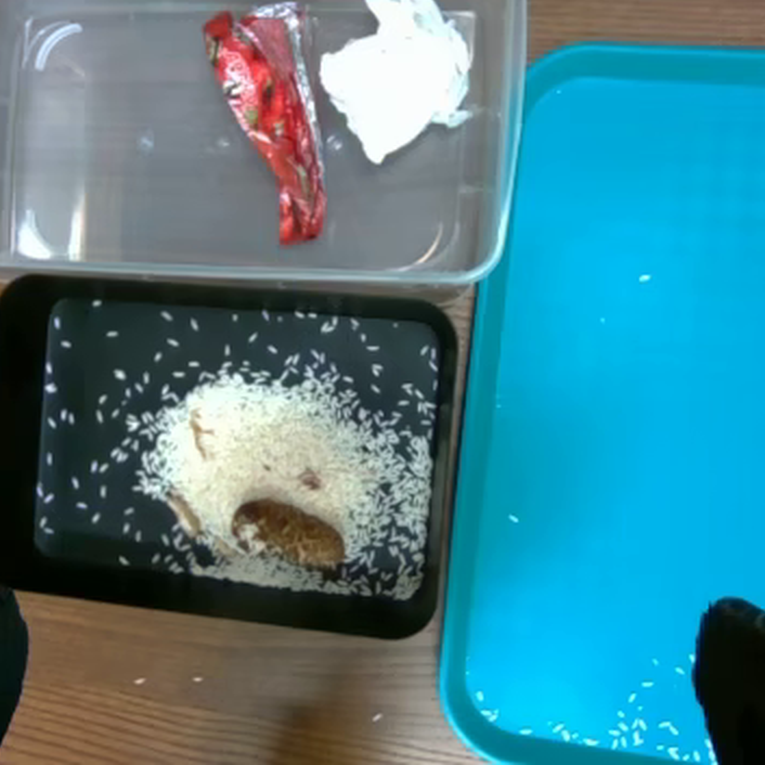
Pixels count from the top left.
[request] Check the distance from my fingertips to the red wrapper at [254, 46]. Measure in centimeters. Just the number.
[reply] 37.8
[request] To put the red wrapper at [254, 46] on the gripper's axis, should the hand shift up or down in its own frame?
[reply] up
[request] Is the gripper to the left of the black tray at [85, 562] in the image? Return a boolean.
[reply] False
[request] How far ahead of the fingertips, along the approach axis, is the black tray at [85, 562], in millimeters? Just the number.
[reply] 274
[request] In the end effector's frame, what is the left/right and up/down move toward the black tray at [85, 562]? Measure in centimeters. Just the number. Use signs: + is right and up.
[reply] (-17.5, -22.7)
